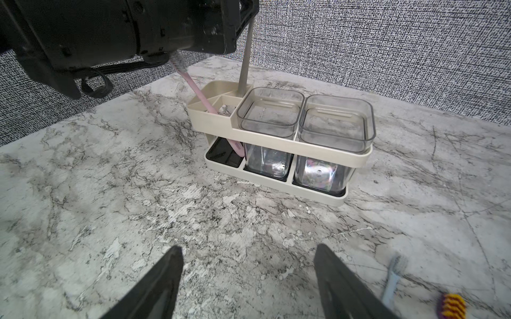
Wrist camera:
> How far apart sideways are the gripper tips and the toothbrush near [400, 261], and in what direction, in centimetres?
Right by 16.5 centimetres
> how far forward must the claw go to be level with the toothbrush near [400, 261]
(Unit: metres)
0.065 metres
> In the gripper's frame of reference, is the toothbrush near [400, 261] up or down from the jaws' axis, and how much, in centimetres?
Down by 9.7 centimetres
